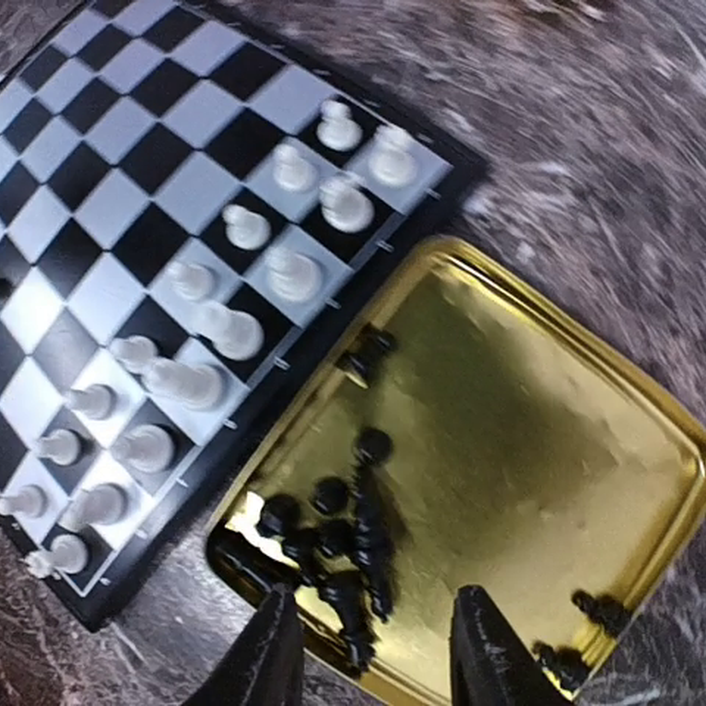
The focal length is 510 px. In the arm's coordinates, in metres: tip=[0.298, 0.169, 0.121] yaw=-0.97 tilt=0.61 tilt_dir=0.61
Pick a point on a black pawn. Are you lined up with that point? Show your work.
Black pawn: at (331, 493)
Spot straight below the gripper: (379, 528)
Gap right in the image: about -0.020 m
Gap up in the image: about 0.012 m
Image right, in the arm's axes = (cos(yaw), sin(yaw)) = (cos(-0.97), sin(-0.97)) = (0.565, -0.825)
Image up, in the arm's axes = (-sin(yaw), cos(yaw)) = (0.825, 0.565)
Move = gap right * image right + gap up * image up = -0.020 * (0.565, -0.825) + 0.012 * (0.825, 0.565) = (-0.001, 0.023) m
New position = tip + move = (0.298, 0.169) + (-0.001, 0.023) = (0.297, 0.192) m
Length of the move = sqrt((-0.001)^2 + 0.023^2) = 0.023 m
Lined up (within 0.02 m)? 0.023 >= 0.02, so no
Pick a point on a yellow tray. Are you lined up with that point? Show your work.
Yellow tray: at (546, 474)
Spot straight below the gripper: (379, 528)
Gap right in the image: about 0.072 m
Gap up in the image: about 0.018 m
Image right, in the arm's axes = (cos(yaw), sin(yaw)) = (cos(-0.97), sin(-0.97)) = (0.565, -0.825)
Image up, in the arm's axes = (-sin(yaw), cos(yaw)) = (0.825, 0.565)
Move = gap right * image right + gap up * image up = 0.072 * (0.565, -0.825) + 0.018 * (0.825, 0.565) = (0.056, -0.049) m
New position = tip + move = (0.298, 0.169) + (0.056, -0.049) = (0.354, 0.120) m
Length of the move = sqrt(0.056^2 + (-0.049)^2) = 0.074 m
Lined up (within 0.02 m)? 0.074 >= 0.02, so no
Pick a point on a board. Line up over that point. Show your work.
Board: at (141, 121)
Spot straight below the gripper: (379, 528)
Gap right in the image: about -0.118 m
Gap up in the image: about 0.187 m
Image right, in the arm's axes = (cos(yaw), sin(yaw)) = (cos(-0.97), sin(-0.97)) = (0.565, -0.825)
Image up, in the arm's axes = (-sin(yaw), cos(yaw)) = (0.825, 0.565)
Move = gap right * image right + gap up * image up = -0.118 * (0.565, -0.825) + 0.187 * (0.825, 0.565) = (0.088, 0.203) m
New position = tip + move = (0.298, 0.169) + (0.088, 0.203) = (0.386, 0.372) m
Length of the move = sqrt(0.088^2 + 0.203^2) = 0.221 m
Already lined up (within 0.02 m)? 0.221 >= 0.02, so no
